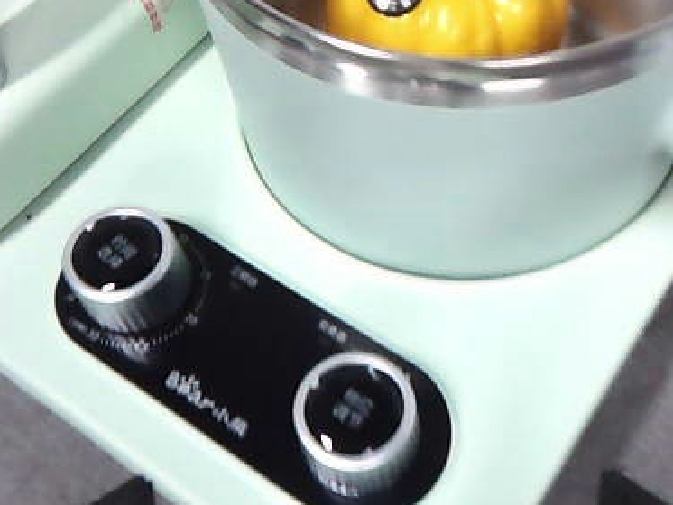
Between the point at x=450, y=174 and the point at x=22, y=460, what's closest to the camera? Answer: the point at x=450, y=174
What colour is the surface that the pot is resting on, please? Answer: Pale mint green
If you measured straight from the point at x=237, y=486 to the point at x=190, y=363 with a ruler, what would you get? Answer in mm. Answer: 41 mm
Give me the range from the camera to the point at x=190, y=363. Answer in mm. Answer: 245 mm
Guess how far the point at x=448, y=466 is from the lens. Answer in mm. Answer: 221 mm
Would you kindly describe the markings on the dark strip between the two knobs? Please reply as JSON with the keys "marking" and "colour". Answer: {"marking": "printed lettering", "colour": "white"}
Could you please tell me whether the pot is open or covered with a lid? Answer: Open, without a lid
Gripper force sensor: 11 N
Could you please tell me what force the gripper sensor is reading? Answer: The gripper force sensor is reading 11 N.
